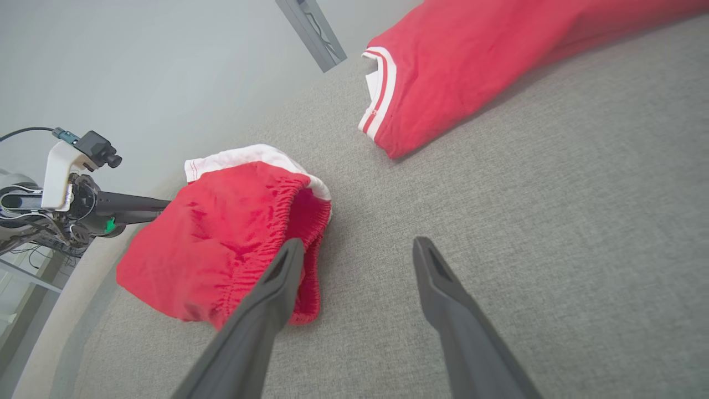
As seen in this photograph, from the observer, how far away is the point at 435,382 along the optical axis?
0.385 feet

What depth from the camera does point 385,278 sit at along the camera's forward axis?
0.15 metres

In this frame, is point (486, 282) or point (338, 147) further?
point (338, 147)

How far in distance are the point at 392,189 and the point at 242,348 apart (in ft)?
0.45

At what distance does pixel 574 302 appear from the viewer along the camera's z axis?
106 mm

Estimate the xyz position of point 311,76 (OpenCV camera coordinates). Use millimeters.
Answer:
(-101, -295, 653)

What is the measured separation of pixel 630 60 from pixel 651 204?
0.308 ft

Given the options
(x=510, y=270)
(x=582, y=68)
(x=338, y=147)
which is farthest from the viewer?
(x=338, y=147)

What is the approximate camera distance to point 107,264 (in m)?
0.40

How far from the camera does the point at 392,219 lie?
0.17 metres

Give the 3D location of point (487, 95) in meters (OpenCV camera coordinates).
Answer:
(0.085, -0.065, 0.168)

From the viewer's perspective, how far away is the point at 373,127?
19.0cm

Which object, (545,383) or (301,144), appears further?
(301,144)

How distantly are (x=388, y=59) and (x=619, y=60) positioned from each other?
155mm

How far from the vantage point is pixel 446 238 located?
0.15 m

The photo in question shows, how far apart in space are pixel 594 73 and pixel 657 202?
0.289ft

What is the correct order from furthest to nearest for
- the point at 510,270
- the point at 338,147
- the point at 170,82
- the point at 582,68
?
the point at 170,82
the point at 338,147
the point at 582,68
the point at 510,270

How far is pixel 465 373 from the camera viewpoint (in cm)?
6.0

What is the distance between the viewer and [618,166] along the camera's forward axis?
12.0cm

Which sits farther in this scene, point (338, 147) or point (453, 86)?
point (338, 147)

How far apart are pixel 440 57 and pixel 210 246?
203 mm

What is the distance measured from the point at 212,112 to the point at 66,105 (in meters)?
0.34

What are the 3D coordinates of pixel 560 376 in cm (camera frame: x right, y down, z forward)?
(7.8, 6.6, 9.7)
